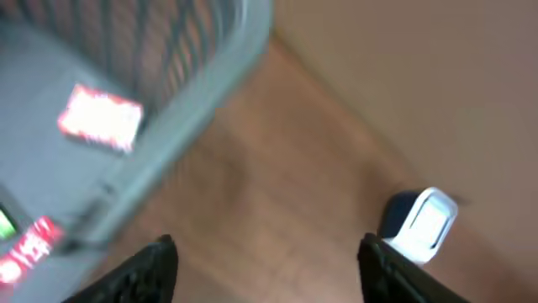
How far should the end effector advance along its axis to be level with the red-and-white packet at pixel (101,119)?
0.230 m.
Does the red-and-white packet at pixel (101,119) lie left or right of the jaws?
left
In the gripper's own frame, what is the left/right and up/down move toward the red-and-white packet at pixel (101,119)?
0.197 m left / 0.033 m down.
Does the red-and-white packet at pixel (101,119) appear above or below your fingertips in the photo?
Above.
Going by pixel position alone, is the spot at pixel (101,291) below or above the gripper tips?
Below.
